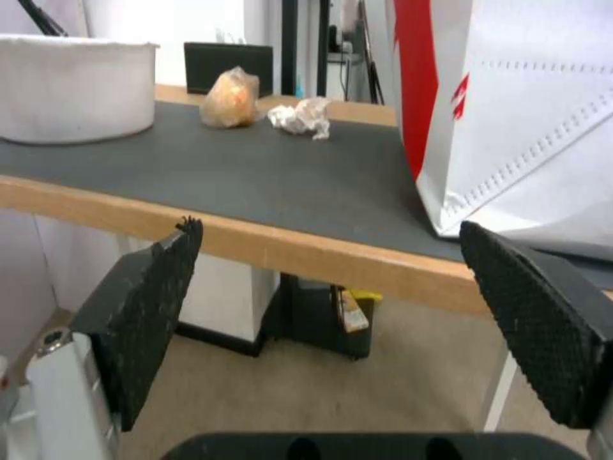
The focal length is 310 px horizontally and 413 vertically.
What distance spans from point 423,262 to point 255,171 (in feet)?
0.66

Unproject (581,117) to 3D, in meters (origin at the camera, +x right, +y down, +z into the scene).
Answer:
(0.171, -0.051, 0.193)

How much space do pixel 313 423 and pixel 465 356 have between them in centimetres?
69.8

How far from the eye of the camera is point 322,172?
1.152 ft

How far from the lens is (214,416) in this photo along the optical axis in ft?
3.40

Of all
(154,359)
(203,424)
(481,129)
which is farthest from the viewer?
(203,424)

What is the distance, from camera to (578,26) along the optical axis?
0.605 ft

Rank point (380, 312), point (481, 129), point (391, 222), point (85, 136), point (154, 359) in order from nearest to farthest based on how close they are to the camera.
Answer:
point (154, 359)
point (481, 129)
point (391, 222)
point (85, 136)
point (380, 312)

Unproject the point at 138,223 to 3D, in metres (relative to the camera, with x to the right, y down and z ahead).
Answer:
(-0.147, -0.002, 0.267)

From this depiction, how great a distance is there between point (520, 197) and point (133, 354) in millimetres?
237

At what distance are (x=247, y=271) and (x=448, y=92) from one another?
981 millimetres

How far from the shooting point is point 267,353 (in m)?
1.25

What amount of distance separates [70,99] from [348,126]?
0.40 m

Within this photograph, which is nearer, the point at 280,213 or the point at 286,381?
the point at 280,213

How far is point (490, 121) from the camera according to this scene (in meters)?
0.21

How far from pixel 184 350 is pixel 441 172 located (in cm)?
122.1

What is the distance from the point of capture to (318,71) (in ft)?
4.72

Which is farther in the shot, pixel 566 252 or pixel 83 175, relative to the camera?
pixel 83 175

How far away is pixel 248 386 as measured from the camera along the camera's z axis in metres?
1.13

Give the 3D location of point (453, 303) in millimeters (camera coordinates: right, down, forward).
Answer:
(100, 40, 211)

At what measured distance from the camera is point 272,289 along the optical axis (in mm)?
1354

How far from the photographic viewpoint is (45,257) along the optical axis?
129.6cm
